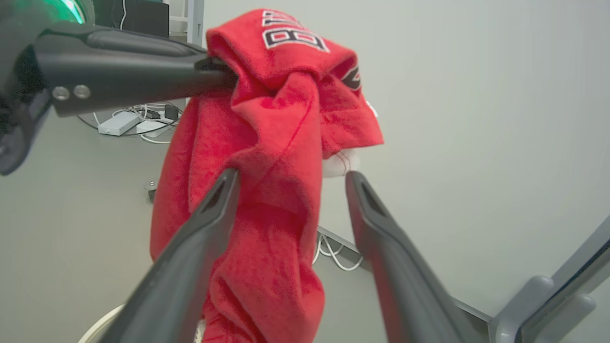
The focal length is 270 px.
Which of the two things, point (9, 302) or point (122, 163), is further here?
point (122, 163)

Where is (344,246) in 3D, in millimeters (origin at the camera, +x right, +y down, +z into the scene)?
(119, 227, 825)

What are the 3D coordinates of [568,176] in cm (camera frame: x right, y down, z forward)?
(45.8, 0.8, 46.3)

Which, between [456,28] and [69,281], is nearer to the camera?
[456,28]

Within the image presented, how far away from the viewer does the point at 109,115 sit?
1172 mm

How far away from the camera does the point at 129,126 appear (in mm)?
1125

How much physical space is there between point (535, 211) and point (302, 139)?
610 millimetres

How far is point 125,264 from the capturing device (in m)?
0.616

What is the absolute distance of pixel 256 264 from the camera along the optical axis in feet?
0.351

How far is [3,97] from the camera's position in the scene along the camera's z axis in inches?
2.59

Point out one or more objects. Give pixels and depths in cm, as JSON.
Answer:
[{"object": "hanging red cloth", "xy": [269, 133], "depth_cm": 8.8}]

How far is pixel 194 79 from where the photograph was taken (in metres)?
0.098

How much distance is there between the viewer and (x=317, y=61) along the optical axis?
9.4 centimetres

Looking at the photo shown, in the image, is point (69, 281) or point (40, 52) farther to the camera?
point (69, 281)

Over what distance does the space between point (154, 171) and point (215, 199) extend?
982 millimetres

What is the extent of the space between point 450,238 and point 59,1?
2.285 ft

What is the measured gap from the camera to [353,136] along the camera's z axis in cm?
10.9

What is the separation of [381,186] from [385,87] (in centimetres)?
22.5
